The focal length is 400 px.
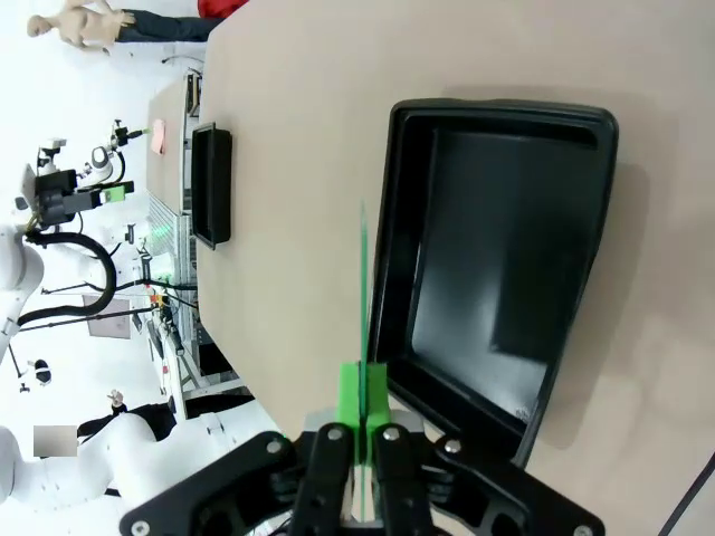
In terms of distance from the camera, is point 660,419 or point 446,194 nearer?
point 660,419

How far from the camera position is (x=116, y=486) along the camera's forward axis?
1.931ft

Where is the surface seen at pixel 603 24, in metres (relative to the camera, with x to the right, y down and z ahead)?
(0.123, -0.127, 0.142)

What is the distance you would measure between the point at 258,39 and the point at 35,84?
10.097 ft

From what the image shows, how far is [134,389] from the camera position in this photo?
268.9cm

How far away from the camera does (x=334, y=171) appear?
1.129 ft

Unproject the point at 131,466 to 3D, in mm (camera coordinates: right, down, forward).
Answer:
(-416, 346, 600)

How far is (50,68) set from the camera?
210.9 centimetres

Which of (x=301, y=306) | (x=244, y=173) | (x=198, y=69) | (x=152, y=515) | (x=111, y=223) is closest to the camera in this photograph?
(x=152, y=515)

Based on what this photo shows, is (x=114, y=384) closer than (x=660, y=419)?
No

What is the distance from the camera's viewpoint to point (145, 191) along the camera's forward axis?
261.3cm

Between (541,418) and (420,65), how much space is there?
0.232m

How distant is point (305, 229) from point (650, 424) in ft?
1.107

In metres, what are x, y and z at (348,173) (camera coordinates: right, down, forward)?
(-0.007, -0.088, 0.329)

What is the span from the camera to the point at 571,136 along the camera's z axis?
0.536 feet

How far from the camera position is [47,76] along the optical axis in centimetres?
211.4

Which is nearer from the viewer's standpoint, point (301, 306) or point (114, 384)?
point (301, 306)

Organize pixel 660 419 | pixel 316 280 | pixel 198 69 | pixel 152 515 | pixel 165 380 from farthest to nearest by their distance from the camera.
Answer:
pixel 198 69 > pixel 165 380 > pixel 316 280 > pixel 660 419 > pixel 152 515

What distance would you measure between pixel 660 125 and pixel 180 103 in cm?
171.1

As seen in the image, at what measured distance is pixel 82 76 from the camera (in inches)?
89.74

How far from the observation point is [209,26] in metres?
2.325

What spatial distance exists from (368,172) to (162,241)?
6.320 feet

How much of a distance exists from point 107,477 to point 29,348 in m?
2.518
